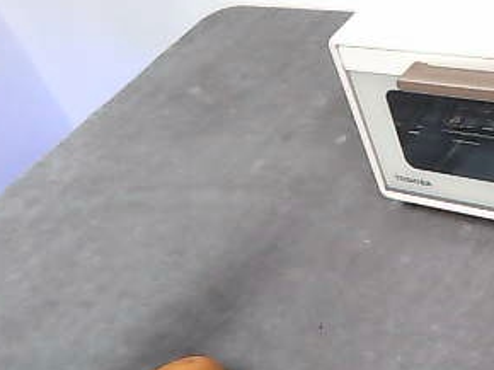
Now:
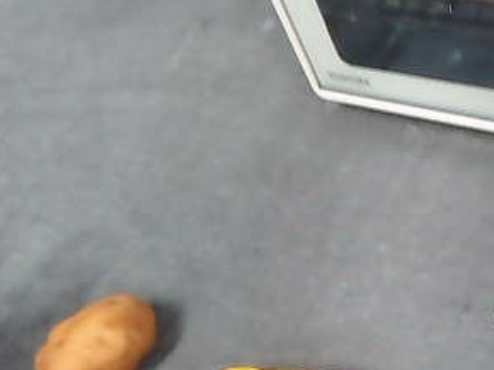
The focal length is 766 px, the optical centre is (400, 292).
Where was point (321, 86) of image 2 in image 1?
[387, 187]
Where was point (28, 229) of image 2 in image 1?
[115, 302]
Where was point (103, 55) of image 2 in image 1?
[194, 159]
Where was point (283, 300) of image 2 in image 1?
out of view
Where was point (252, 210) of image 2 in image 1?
[318, 292]
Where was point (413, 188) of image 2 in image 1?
[465, 277]
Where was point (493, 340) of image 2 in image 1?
out of view
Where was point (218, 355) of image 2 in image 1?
out of view
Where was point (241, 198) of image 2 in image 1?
[308, 281]
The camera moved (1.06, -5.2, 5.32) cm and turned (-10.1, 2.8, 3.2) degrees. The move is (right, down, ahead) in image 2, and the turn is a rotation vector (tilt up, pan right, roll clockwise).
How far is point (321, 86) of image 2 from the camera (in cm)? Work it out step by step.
Match in image 1: (387, 187)
Lens distortion: small
Without the rotation = (387, 187) rotated by (10.1, -2.8, -3.2) degrees = (338, 46)
Parallax in y = 46 - 86 = -40 px
Pixels from centre = 46 - 292 = -246 px
Depth = (focal length × move down - pixels from centre × move ahead) / parallax = (766 × (-5.2) - (-246) × 5.32) / (-40) = (-3983.2 - (-1308.72)) / (-40) = -2674.48 / (-40) = 66.9 cm
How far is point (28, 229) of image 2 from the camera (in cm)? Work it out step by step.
Match in image 1: (115, 302)
Lens distortion: small
Without the rotation = (115, 302) rotated by (10.1, -2.8, -3.2) degrees = (65, 182)
Parallax in y = 182 - 229 = -47 px
Pixels from centre = 182 - 292 = -110 px
Depth = (focal length × move down - pixels from centre × move ahead) / parallax = (766 × (-5.2) - (-110) × 5.32) / (-47) = (-3983.2 - (-585.2)) / (-47) = -3398 / (-47) = 72.3 cm
